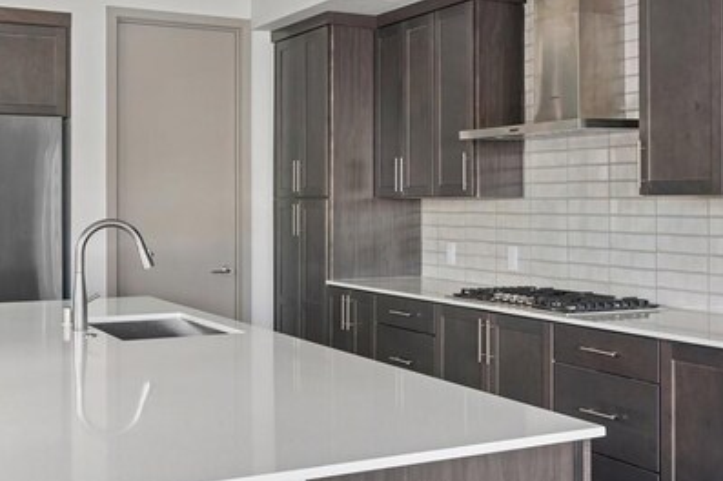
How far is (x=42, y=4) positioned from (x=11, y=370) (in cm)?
372

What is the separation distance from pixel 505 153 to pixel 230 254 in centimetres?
221

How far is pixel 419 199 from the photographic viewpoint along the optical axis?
596 centimetres

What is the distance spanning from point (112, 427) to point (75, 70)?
14.4 ft

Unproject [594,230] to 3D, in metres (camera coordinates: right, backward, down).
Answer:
(1.05, -4.61, -0.05)

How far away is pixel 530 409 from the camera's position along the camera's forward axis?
7.20 ft

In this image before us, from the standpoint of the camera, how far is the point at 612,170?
14.6 feet

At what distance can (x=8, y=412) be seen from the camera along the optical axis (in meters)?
2.24

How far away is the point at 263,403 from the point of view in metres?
2.31

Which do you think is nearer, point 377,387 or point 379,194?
point 377,387

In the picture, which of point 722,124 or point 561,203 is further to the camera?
point 561,203

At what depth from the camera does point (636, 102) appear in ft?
14.1

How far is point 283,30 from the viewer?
644cm

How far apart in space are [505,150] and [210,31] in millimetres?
2334

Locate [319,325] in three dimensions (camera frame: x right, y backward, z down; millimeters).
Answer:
(-236, -5934, 482)

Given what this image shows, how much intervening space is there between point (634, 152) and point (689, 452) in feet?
4.85

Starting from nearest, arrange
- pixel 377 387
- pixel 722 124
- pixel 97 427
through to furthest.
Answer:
pixel 97 427, pixel 377 387, pixel 722 124

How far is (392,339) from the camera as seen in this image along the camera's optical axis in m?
5.10

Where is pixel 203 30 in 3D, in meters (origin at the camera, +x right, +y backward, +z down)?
(-0.97, -6.49, -1.30)

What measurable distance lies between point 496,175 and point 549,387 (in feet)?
4.58

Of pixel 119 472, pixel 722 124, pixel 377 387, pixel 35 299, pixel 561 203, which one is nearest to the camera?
pixel 119 472

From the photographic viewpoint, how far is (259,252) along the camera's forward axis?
666 centimetres

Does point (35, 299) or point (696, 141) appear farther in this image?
point (35, 299)
